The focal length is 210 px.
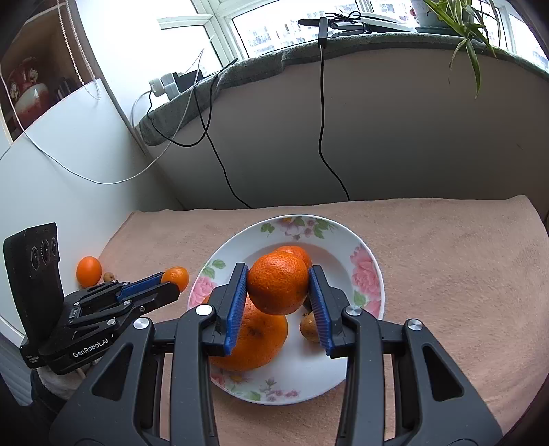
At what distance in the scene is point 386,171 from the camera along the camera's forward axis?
33.6cm

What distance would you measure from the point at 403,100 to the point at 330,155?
0.163m

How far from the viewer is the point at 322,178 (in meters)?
0.390

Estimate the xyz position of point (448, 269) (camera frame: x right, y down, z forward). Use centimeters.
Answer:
(16.1, 4.9, 14.4)

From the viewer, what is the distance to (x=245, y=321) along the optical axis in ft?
0.410

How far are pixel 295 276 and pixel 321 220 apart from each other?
0.105 m

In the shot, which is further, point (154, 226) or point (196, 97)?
point (154, 226)

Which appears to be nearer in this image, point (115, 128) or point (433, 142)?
point (433, 142)

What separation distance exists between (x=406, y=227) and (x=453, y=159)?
22.4cm

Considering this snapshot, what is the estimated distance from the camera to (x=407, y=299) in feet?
0.478

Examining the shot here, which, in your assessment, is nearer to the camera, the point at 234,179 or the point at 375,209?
the point at 375,209

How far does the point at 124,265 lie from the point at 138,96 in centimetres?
47.5

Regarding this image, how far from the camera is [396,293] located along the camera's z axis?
154 millimetres

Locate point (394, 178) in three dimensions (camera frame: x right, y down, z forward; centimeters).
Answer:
(21.7, -7.1, 34.1)

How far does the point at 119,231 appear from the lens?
0.438 m

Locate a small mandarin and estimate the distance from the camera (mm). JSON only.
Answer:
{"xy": [176, 278], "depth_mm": 165}

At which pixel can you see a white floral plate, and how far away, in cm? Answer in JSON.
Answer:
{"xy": [343, 237], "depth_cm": 18.2}

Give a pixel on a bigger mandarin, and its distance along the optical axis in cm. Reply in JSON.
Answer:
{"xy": [278, 283], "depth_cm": 10.1}

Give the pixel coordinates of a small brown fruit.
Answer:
[108, 276]

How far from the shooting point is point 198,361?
0.163 feet

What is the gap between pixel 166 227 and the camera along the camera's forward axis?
35.8cm
